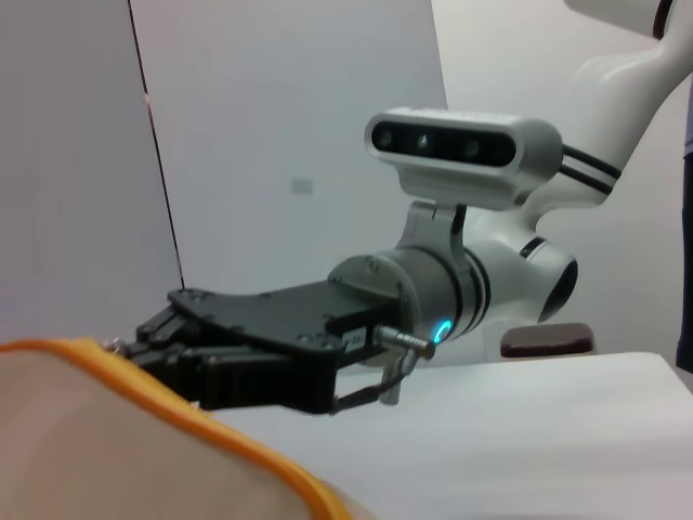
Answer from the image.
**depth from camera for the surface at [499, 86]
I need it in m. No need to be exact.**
2.08 meters

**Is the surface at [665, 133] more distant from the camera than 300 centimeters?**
no

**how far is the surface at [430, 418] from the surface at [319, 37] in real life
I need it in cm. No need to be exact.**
51 centimeters

